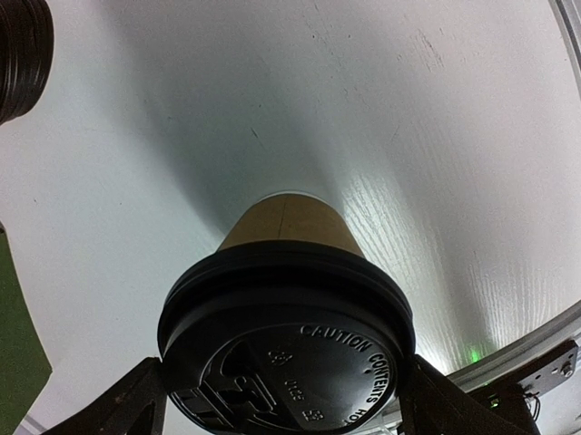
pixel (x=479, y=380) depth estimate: 8.6 in
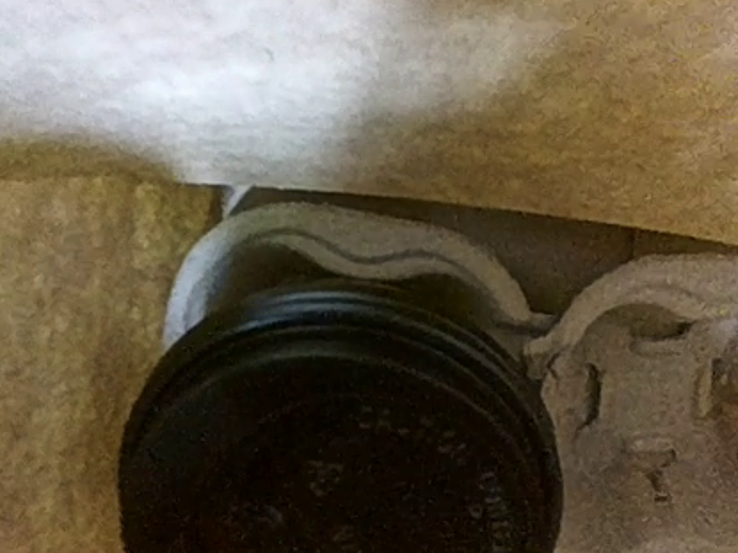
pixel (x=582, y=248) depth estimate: 6.9 in
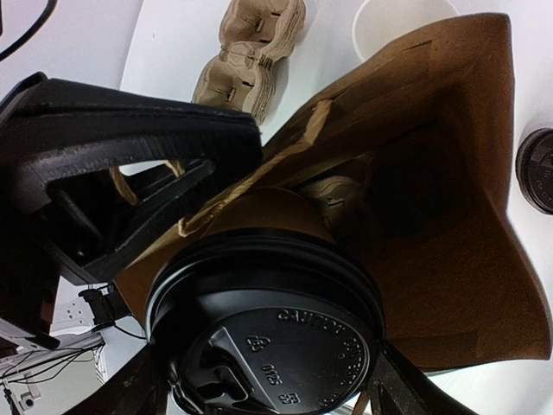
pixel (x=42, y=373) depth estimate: 23.9 in
